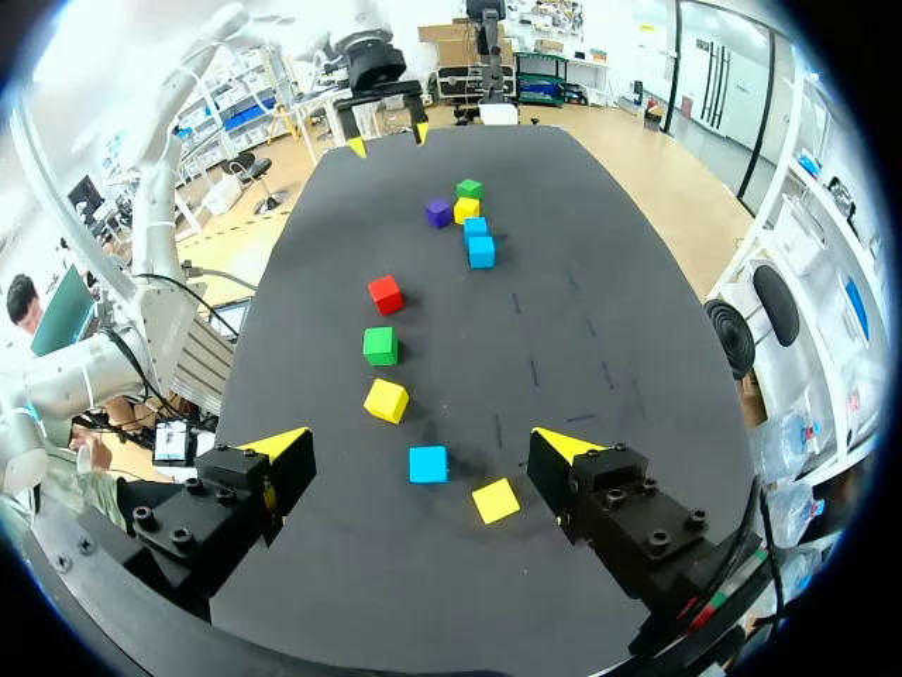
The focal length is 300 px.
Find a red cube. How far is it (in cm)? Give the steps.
Position in the image: (384, 289)
Edges: (379, 279), (395, 311)
Size in the image = sqrt((395 - 379)^2 + (311 - 279)^2) = 36 px
Physical size: about 4.2 cm
Distance = focal length * physical size / size in the image = 300 * 4.2 / 36 = 35.0 cm
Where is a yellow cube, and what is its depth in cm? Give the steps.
Position in the image: (386, 401)
Edges: (379, 418), (394, 384)
Size in the image = sqrt((394 - 379)^2 + (418 - 384)^2) = 37 px
Physical size: about 3.4 cm
Distance = focal length * physical size / size in the image = 300 * 3.4 / 37 = 27.6 cm
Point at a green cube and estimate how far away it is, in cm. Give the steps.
Position in the image: (381, 339)
Edges: (379, 327), (379, 366)
Size in the image = 366 - 327 = 39 px
Physical size: about 4.0 cm
Distance = focal length * physical size / size in the image = 300 * 4.0 / 39 = 30.8 cm
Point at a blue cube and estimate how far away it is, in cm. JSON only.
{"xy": [427, 459], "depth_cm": 23.1}
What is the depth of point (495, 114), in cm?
205.6
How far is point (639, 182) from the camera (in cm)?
179.6
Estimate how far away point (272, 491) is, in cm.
6.6
